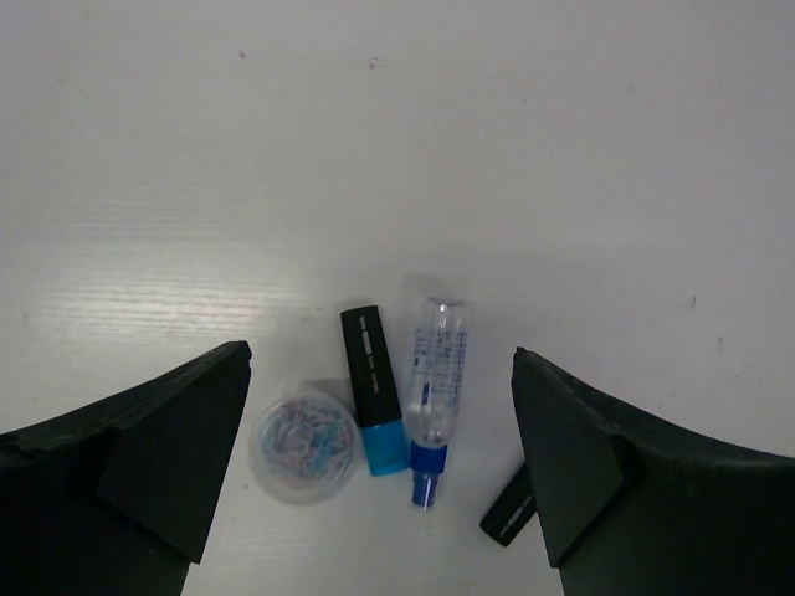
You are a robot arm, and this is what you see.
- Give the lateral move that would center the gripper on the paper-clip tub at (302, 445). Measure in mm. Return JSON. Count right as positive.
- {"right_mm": -46}
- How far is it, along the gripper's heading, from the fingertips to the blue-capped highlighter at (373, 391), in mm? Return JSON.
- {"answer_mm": 66}
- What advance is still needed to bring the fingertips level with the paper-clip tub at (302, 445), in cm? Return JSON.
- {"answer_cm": 2.7}
